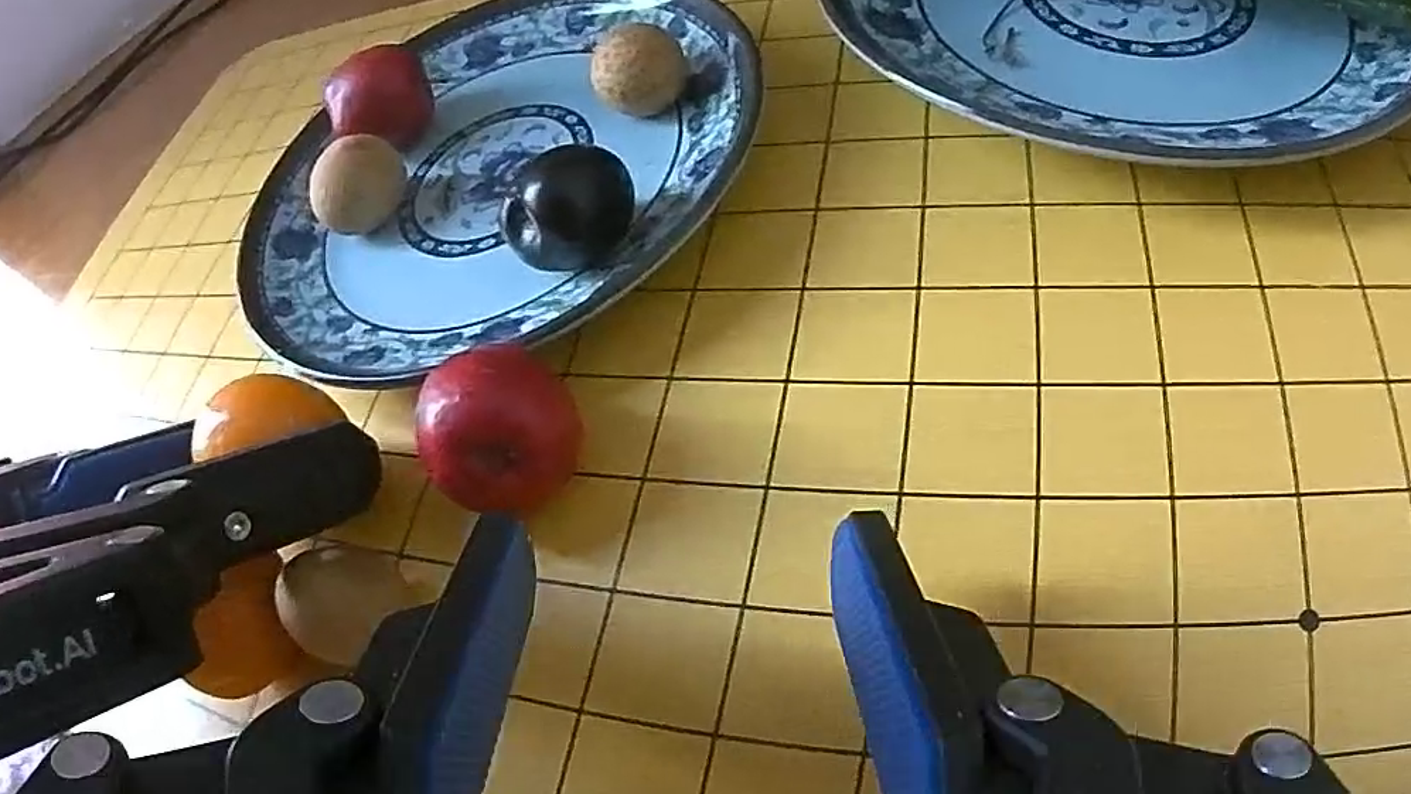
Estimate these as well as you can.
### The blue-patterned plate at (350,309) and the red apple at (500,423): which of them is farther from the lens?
The blue-patterned plate

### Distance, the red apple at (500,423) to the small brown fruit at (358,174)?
101 mm

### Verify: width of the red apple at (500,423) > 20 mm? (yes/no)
Yes

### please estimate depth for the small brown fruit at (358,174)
210 mm

